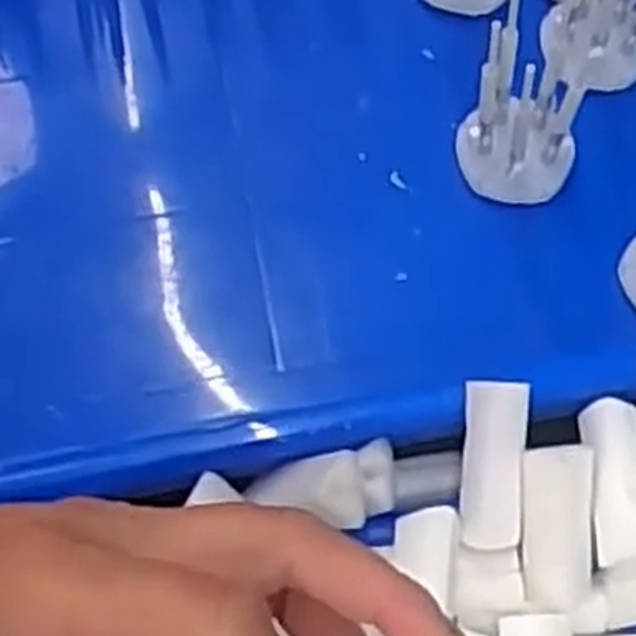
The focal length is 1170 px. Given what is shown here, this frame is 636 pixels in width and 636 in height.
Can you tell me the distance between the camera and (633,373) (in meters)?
0.338

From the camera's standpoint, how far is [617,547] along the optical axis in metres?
0.319

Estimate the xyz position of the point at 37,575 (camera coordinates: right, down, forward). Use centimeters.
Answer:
(-5.3, 4.9, 23.0)

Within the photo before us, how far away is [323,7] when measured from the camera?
0.428m

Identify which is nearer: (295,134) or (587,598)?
(587,598)

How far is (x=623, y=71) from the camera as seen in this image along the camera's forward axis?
15.83 inches

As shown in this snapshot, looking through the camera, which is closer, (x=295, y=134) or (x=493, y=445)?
(x=493, y=445)

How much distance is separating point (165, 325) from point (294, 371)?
0.148ft

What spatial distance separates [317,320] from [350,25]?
11.8 centimetres

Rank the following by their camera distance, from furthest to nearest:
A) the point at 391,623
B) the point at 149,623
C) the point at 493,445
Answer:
the point at 493,445
the point at 391,623
the point at 149,623

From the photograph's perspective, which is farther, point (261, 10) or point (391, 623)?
point (261, 10)

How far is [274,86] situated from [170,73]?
1.48 inches

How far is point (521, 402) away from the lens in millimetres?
324

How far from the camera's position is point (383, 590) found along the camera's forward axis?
0.249 meters

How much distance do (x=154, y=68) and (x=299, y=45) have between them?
0.053 meters

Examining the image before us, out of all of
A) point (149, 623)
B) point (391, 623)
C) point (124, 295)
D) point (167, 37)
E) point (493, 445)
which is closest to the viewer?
point (149, 623)

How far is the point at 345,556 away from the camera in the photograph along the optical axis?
248mm

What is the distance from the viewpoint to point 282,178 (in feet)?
1.313

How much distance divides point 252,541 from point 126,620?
1.30 inches

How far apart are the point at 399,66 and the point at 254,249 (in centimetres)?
8.6

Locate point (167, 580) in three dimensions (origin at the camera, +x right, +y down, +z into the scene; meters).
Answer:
(-0.029, 0.050, 0.229)

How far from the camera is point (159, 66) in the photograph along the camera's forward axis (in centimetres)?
42.3

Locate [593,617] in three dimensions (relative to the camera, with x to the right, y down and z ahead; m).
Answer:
(0.081, 0.088, 0.340)
